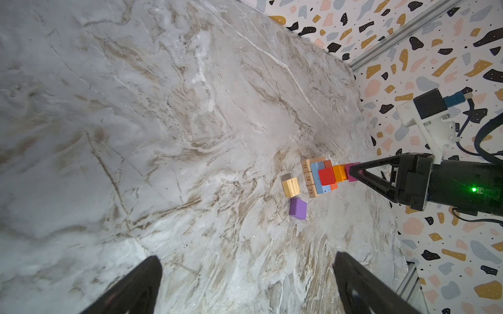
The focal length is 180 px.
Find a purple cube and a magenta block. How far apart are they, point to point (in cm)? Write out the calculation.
Purple cube: pixel (297, 204), depth ≈ 32.5 cm
Magenta block: pixel (351, 179), depth ≈ 32.2 cm
Difference across the image ≈ 10.7 cm
Depth difference = 32.5 - 32.2 = 0.3 cm
Straight-line distance = √(difference across the image² + depth difference²) = √(10.7² + 0.3²) = 10.7 cm
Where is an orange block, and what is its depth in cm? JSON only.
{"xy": [339, 169], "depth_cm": 32.4}
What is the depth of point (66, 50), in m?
0.191
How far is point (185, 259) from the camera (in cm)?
21.3
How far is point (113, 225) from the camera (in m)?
0.182
